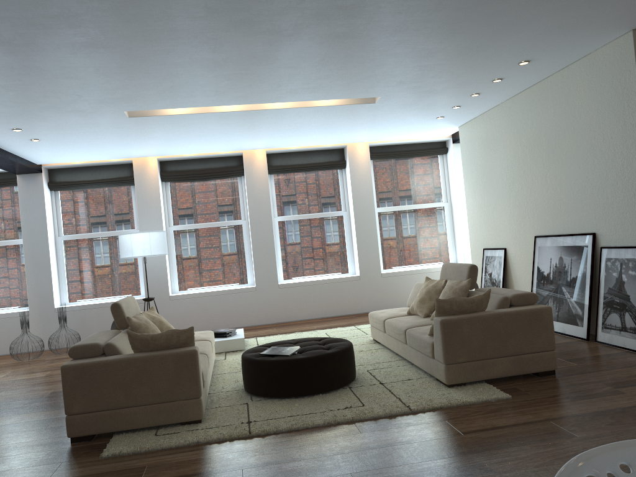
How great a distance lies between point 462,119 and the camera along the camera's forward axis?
8.48 metres

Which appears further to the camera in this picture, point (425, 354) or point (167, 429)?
point (425, 354)

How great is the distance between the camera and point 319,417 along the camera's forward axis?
4.08 meters

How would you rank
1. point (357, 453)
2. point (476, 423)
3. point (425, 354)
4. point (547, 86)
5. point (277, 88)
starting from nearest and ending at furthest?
point (357, 453) → point (476, 423) → point (425, 354) → point (277, 88) → point (547, 86)

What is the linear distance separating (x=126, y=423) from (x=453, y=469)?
244cm

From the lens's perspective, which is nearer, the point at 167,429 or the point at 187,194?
the point at 167,429

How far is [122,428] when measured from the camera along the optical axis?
4120mm

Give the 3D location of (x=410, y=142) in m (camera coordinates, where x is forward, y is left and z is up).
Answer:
(10.12, -1.70, 1.76)

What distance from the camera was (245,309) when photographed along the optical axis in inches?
372

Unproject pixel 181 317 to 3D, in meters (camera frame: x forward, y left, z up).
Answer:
(9.28, 2.30, -1.33)

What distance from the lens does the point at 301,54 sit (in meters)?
4.91

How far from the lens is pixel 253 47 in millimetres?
4629

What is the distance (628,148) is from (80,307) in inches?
319

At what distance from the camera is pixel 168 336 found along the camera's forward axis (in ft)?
14.0

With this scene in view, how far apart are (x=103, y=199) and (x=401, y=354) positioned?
622 cm

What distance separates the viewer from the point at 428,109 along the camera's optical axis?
7.54 meters

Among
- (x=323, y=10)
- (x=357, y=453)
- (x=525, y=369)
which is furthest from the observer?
(x=525, y=369)

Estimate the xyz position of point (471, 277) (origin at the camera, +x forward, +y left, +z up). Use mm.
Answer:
(5616, -1567, -402)

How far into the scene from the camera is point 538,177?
6.86 m

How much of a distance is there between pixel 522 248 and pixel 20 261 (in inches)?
313

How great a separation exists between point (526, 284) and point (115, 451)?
220 inches

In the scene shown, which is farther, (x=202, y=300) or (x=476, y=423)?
(x=202, y=300)

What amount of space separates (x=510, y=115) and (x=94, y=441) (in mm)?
6244
